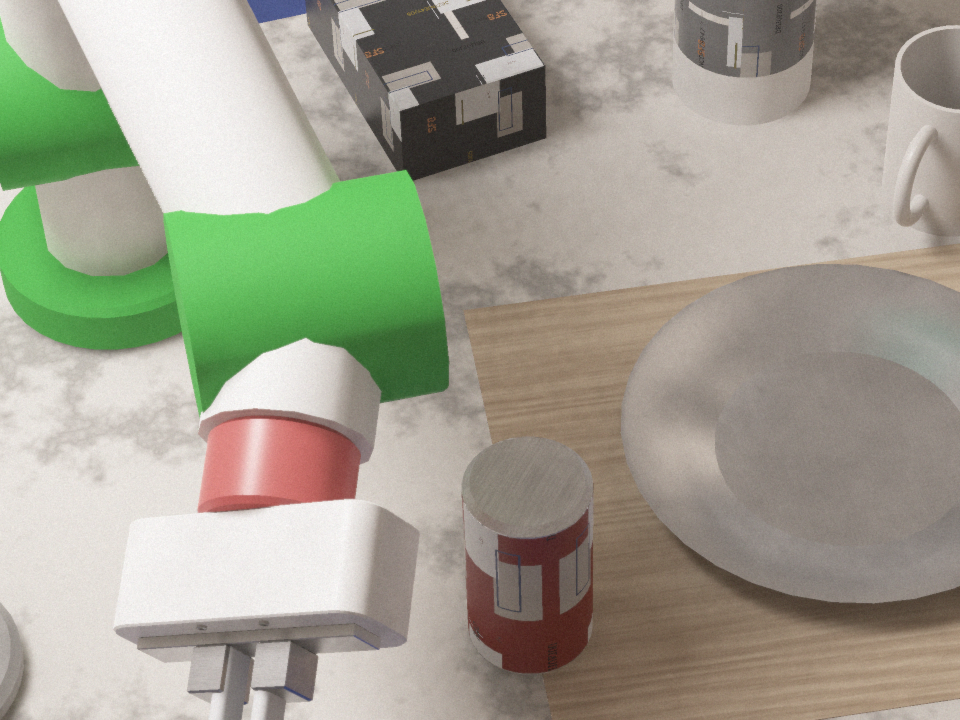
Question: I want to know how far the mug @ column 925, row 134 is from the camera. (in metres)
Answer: 1.59

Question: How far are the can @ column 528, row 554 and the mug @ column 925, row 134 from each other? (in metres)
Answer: 0.39

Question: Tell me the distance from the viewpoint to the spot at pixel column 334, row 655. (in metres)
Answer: 1.46

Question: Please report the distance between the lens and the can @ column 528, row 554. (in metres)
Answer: 1.37

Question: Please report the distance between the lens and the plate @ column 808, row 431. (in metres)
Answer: 1.55

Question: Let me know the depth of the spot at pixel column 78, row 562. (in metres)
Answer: 1.51

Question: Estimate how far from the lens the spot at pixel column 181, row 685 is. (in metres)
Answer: 1.45

